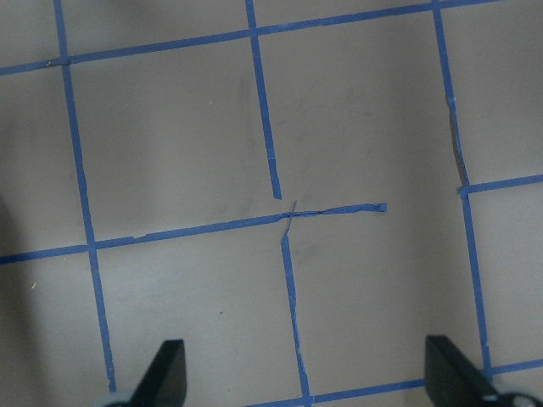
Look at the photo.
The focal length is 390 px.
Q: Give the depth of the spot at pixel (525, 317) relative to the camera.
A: 506 millimetres.
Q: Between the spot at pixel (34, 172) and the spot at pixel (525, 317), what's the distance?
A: 658 millimetres.
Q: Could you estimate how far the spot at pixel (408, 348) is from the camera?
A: 505 millimetres.
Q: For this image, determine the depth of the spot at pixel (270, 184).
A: 504 millimetres.
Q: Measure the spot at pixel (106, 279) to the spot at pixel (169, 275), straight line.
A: 80 millimetres.
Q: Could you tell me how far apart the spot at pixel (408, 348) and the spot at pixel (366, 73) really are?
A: 358 millimetres.
